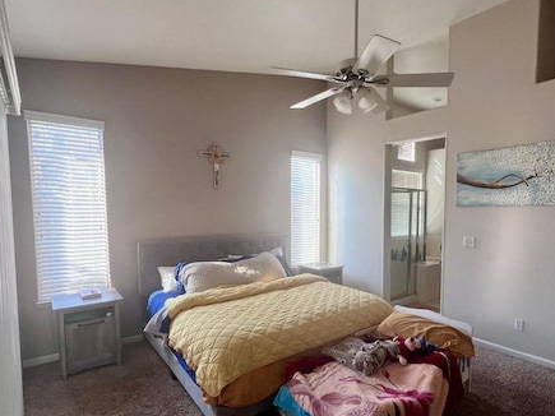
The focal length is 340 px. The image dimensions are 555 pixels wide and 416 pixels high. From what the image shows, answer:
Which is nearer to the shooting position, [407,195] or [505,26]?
[505,26]

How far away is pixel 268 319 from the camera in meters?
2.42

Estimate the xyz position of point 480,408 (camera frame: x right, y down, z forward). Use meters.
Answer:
(1.49, 1.47, 2.20)

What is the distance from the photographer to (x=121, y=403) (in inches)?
102

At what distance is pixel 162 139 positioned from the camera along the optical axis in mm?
3921

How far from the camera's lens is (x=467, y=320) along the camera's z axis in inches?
131

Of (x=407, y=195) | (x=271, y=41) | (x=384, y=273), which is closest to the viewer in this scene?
(x=271, y=41)

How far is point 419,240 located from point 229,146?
3.43 meters

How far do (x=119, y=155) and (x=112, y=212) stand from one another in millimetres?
587

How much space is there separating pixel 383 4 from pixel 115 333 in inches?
147

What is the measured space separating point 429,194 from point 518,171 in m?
3.03

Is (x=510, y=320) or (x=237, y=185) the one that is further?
(x=237, y=185)

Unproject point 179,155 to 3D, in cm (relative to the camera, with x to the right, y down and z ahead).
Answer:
(-106, -57, 401)

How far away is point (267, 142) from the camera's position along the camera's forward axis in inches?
180

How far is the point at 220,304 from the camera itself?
2.88 metres

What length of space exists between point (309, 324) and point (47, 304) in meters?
2.53

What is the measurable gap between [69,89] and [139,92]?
1.98 feet

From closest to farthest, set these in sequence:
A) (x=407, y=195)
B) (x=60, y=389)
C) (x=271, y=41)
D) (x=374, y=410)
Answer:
(x=374, y=410) → (x=60, y=389) → (x=271, y=41) → (x=407, y=195)

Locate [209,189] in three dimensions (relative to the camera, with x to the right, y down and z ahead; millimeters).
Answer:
(-769, -201, 4193)

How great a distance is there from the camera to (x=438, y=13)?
3.11 metres

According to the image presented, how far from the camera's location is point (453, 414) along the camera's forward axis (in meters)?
2.17

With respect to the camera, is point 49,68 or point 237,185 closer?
point 49,68

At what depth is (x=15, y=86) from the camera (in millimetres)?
2226
